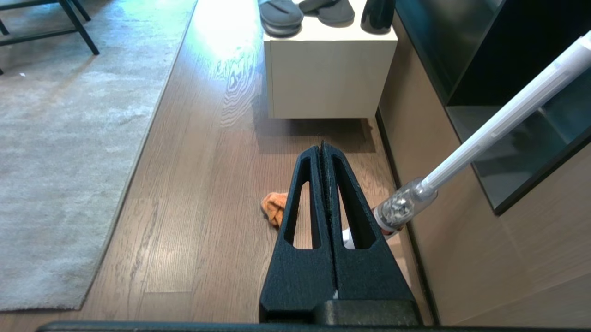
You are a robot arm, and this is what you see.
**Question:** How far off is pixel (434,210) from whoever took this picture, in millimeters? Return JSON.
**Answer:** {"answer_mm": 761}

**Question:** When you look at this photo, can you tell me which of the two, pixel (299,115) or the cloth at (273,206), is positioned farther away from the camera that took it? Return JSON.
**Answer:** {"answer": "pixel (299,115)"}

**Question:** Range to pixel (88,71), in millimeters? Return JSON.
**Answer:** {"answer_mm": 1359}

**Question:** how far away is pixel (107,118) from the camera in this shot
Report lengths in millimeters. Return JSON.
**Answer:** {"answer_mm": 1178}

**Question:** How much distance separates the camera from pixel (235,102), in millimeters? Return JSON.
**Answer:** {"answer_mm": 1265}

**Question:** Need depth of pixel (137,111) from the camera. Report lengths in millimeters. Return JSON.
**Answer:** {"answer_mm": 1206}

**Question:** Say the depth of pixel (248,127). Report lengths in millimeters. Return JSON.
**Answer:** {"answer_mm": 1175}

